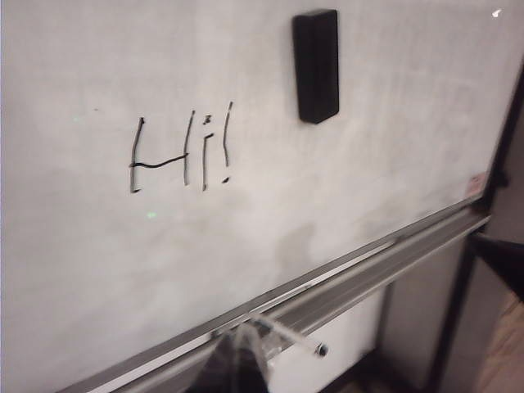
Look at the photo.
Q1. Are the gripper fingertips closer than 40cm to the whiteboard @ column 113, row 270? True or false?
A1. True

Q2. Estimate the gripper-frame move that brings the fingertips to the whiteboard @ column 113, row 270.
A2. Left 15.1cm / down 16.9cm / forward 22.9cm

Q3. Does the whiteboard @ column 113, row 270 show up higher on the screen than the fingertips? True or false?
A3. True

